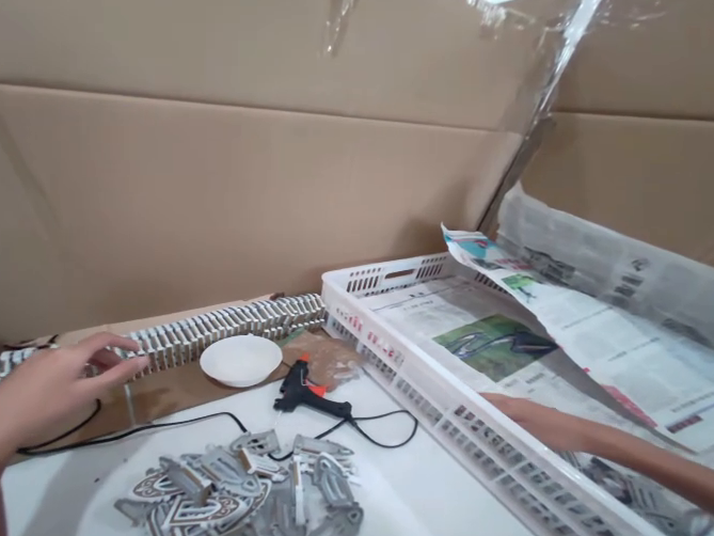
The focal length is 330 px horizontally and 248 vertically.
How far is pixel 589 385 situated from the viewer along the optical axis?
52.1cm

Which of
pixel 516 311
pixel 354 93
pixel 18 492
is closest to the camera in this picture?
pixel 18 492

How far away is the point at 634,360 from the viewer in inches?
19.37

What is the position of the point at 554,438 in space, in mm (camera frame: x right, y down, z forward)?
(189, 219, 311)

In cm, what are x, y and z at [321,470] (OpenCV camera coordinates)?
(-3.8, 29.2, 32.3)

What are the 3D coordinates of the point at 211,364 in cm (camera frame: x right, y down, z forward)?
(-21.5, 18.8, 45.5)

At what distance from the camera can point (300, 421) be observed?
0.425m

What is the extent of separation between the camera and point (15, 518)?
0.259m

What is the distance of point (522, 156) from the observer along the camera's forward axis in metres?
0.767

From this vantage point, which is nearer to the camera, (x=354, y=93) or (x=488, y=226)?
(x=354, y=93)

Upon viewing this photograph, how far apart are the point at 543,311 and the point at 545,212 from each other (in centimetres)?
20.8

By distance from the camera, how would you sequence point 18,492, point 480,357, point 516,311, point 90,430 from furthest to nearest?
point 516,311 > point 480,357 > point 90,430 > point 18,492

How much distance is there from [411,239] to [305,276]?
25.9cm

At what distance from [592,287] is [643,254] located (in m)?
0.177

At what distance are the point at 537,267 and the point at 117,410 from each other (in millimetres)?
796

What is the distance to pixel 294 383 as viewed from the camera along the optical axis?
46.1 centimetres

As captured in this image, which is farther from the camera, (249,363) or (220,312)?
(220,312)

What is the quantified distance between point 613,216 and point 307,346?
595 mm

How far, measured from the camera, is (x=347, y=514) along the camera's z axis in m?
0.309

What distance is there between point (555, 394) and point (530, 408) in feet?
0.537

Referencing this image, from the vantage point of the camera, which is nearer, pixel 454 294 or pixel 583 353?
pixel 583 353

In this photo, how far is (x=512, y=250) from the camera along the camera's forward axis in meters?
0.751

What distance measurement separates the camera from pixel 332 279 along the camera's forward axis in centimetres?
59.0
